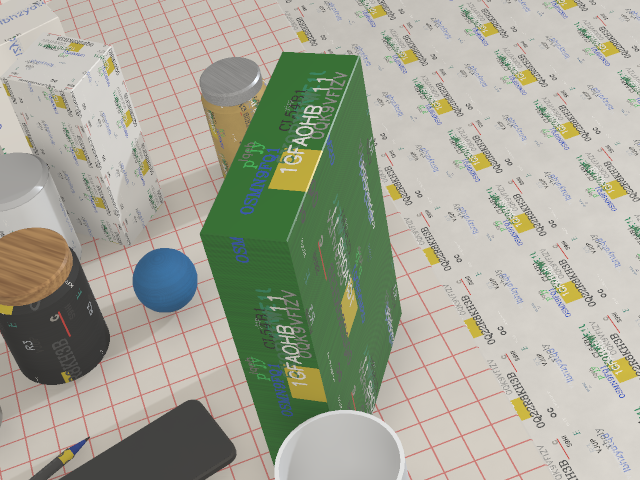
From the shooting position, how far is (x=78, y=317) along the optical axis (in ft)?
3.312

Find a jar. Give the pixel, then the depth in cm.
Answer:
[48,308], 98.1 cm

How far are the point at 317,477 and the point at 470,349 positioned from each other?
18.9 centimetres

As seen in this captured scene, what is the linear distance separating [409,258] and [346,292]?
22.7cm

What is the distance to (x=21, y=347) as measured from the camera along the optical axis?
1.012 metres

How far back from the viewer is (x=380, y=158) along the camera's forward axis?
2428 millimetres

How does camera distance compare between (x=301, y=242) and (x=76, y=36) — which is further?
(x=76, y=36)

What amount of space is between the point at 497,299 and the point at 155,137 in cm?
101.6

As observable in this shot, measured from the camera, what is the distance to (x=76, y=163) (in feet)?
3.583

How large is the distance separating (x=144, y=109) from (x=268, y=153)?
20.88 inches

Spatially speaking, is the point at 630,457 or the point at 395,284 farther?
the point at 630,457

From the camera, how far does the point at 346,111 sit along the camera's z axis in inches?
32.69

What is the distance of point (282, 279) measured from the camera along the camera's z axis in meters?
0.763

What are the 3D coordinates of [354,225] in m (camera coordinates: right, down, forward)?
(0.025, -0.010, 0.876)

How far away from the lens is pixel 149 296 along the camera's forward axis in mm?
1054

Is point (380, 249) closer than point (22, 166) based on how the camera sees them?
Yes

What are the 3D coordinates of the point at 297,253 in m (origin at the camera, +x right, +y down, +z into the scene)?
(-0.014, 0.008, 0.756)

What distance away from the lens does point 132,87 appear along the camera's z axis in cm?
132.4
